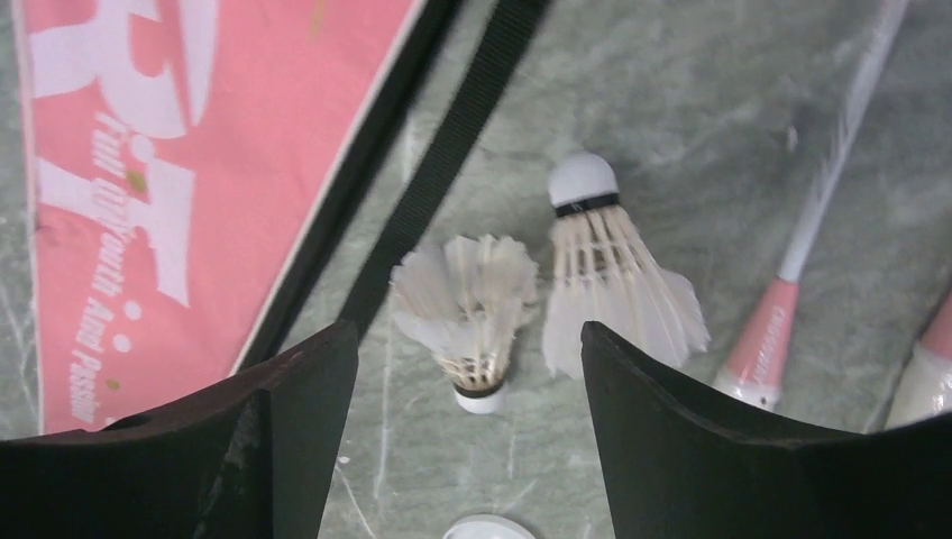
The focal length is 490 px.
With x set to the shuttlecock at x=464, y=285's center column, would img[:, x:] contain the racket handle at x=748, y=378's center?
Answer: yes
Seen through the front of a slide of this image, which side holds the racket handle, right or left?
Answer: right
